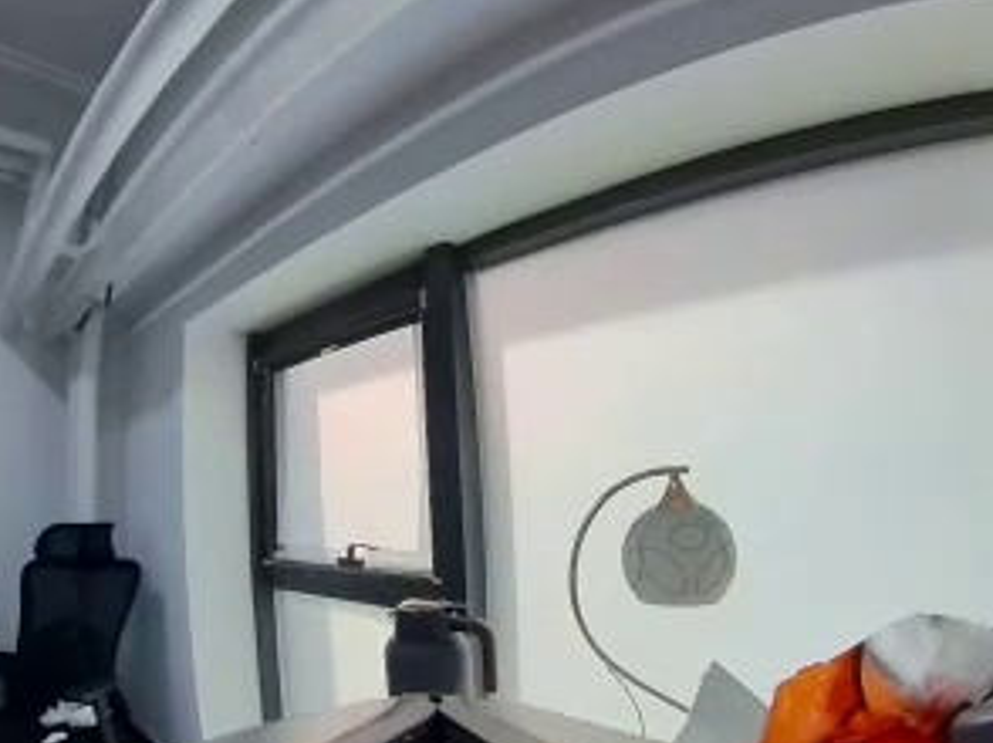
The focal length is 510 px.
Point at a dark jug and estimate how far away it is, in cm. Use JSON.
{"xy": [423, 656], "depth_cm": 73.1}
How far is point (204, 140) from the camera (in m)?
1.02
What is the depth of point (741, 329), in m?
0.92
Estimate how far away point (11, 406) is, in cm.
202.3
